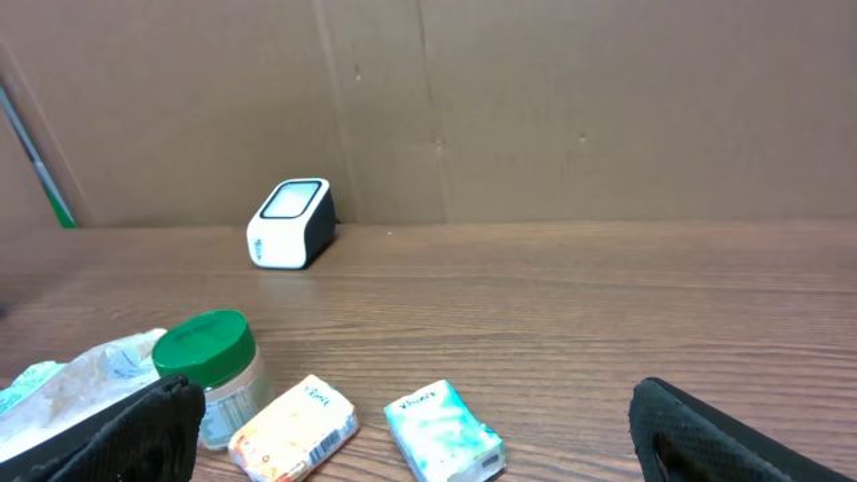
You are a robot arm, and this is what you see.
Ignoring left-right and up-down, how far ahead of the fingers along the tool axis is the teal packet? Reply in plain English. Along the gripper's pointing direction, the teal packet lies ahead of the fingertips by 116 millimeters.
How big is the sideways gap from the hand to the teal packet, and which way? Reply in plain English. The side-to-side move that centers the gripper on the teal packet is 17 millimeters to the right.
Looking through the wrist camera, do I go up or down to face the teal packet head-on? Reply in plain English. In this camera frame, the fingers aim at the teal packet once they move down.
